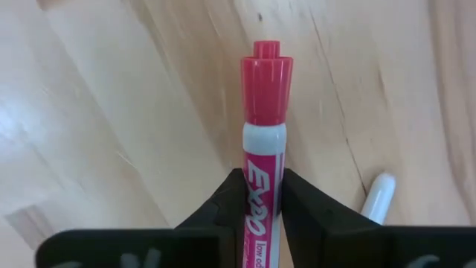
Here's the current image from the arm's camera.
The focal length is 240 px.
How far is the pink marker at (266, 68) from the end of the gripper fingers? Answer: I estimate 5.0 centimeters.
